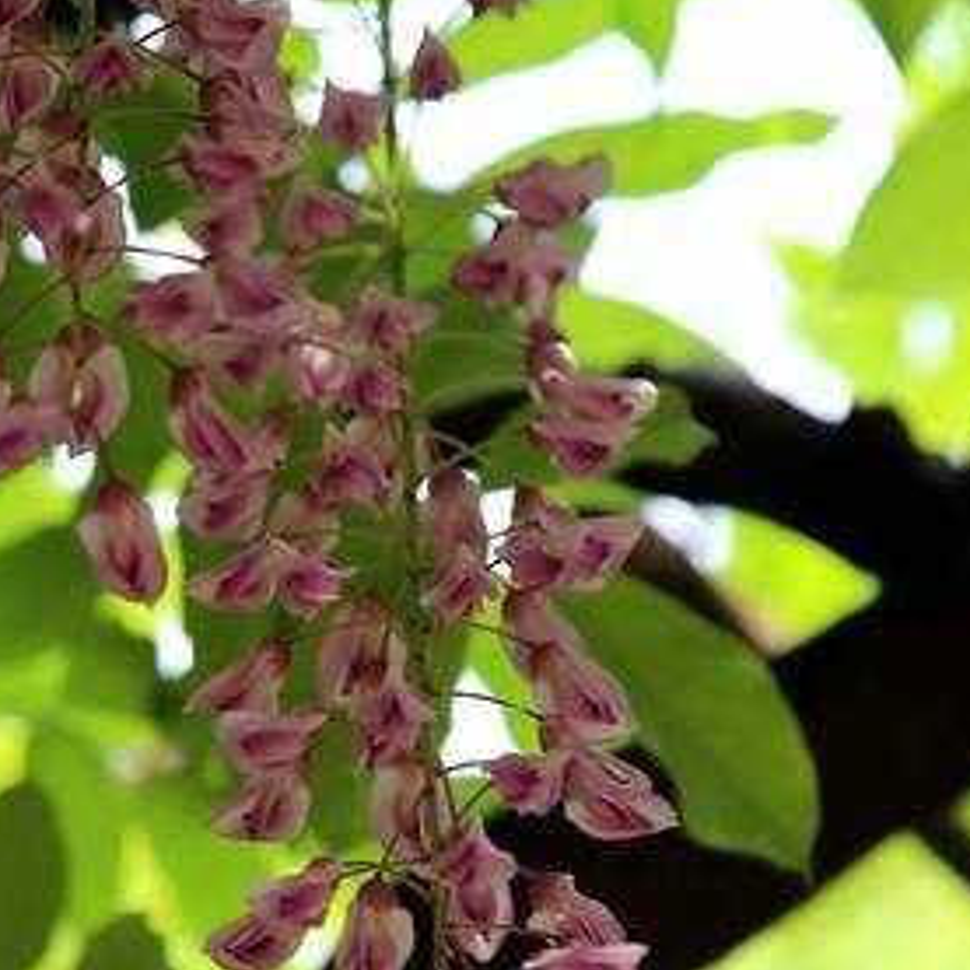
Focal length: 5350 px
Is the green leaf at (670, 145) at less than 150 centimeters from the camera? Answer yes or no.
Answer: Yes.
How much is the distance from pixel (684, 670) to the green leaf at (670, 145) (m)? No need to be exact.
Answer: About 0.10 meters.
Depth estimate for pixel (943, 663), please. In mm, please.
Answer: About 758 millimeters.
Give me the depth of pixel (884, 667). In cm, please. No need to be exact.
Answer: About 76 centimeters.
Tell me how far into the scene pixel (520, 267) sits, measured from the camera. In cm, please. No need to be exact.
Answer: About 60 centimeters.
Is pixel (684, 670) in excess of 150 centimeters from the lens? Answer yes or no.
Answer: No.
